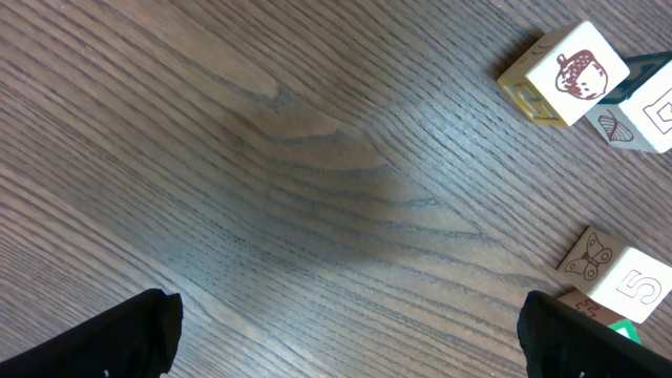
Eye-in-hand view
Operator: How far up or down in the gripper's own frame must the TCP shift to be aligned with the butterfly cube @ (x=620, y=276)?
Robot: 3.4 cm down
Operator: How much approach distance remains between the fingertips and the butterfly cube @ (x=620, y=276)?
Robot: 5.4 cm
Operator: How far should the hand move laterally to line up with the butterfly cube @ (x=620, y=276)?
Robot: 13.3 cm right
